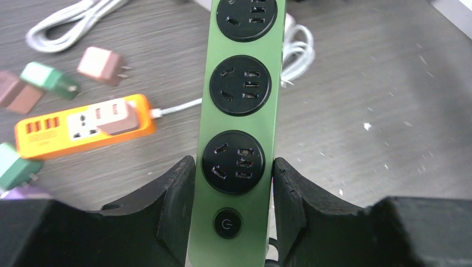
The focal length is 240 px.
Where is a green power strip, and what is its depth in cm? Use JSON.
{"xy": [228, 238], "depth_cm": 13.4}
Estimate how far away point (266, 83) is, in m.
0.134
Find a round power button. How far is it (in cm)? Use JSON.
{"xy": [228, 222], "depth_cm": 13.4}
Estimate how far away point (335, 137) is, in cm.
34.5
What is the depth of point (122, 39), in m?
0.356
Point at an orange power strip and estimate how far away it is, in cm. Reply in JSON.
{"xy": [64, 133], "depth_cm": 29.2}
